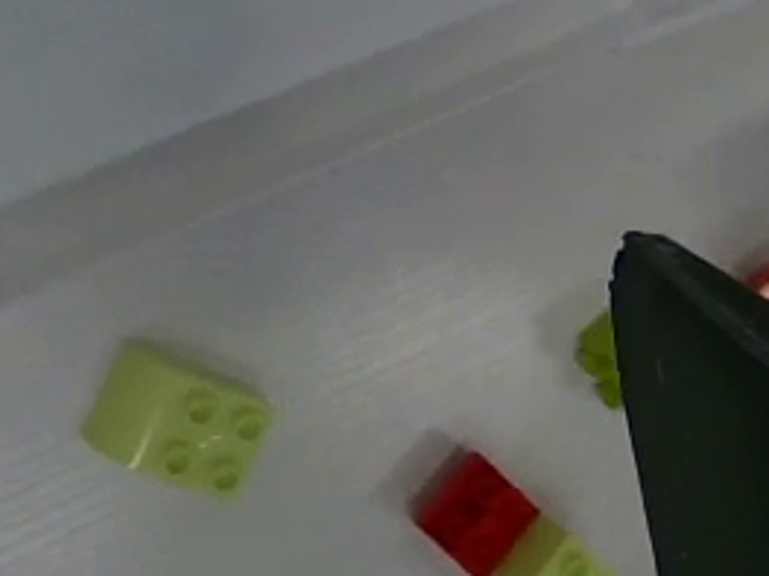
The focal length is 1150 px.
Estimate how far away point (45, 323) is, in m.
0.337
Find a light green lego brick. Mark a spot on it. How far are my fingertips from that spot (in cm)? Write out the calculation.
Where the fingertips would meet: at (280, 253), depth ≈ 14.9 cm
Light green lego brick: at (168, 419), depth ≈ 33.4 cm
Ahead = object depth − fingertip depth = 33.4 − 14.9 = 18.5 cm
Right of the fingertips ≈ -4.0 cm
Down from the fingertips ≈ 6.9 cm
Total distance = √(ahead² + right² + down²) = √(18.5² + (-4.0)² + 6.9²) = 20.1 cm
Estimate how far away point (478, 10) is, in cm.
37.8
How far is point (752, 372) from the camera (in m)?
0.097
